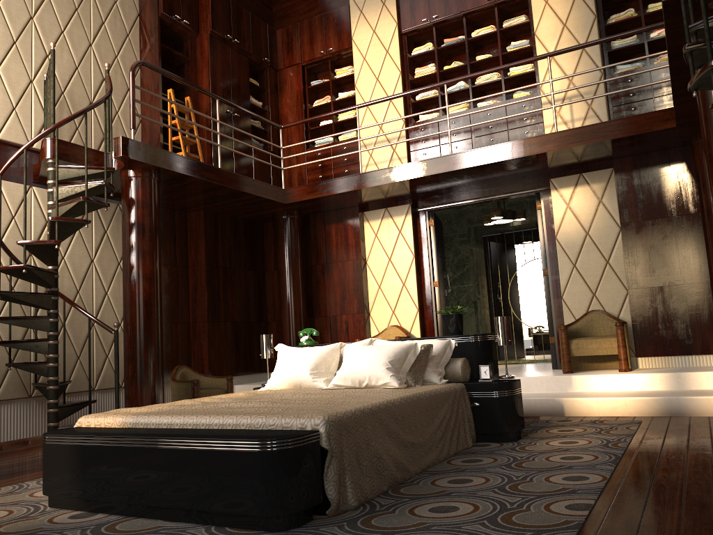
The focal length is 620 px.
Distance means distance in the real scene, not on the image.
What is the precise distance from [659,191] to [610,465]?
344 centimetres

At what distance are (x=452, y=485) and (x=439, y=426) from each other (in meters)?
0.57

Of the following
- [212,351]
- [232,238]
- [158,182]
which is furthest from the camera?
[232,238]

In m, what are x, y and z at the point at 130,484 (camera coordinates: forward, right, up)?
(2.48, -0.91, -0.87)

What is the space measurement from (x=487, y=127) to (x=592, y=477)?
14.8 feet

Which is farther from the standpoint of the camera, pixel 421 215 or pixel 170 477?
pixel 421 215

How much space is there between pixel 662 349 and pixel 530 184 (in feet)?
6.60

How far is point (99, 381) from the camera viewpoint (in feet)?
18.4

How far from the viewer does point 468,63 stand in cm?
673

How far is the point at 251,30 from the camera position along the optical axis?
24.5 feet

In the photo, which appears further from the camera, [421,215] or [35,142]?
[421,215]

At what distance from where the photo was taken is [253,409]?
2.71 meters

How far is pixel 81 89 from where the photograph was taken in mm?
5802

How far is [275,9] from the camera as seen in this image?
8.43 meters

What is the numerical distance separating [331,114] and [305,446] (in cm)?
486

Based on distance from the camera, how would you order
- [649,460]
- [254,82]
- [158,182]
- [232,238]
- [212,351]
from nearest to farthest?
[649,460]
[158,182]
[212,351]
[232,238]
[254,82]

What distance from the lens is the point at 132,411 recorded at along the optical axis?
3073 millimetres

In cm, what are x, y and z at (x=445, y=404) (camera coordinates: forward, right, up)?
(340, 49, -75)

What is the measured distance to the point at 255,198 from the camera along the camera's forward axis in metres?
6.38

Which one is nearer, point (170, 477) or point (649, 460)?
point (170, 477)

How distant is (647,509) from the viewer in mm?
2185

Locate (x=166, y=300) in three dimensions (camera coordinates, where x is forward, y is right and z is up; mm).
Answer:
(6416, -1979, -344)

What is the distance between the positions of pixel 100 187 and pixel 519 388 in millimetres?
3428
